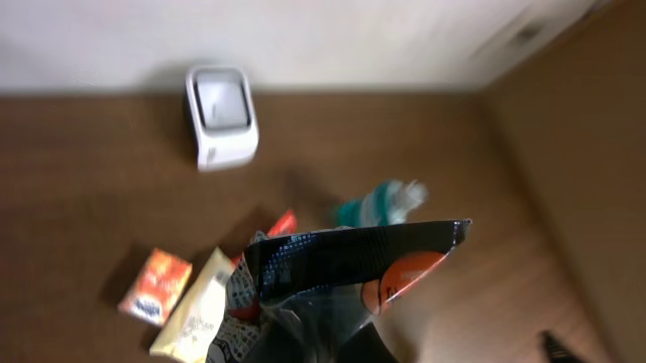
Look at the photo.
The width across the packet near (x=148, y=301) works out to 51 millimetres.
The distance between the lens and the packet near (x=148, y=301) is 375 millimetres.
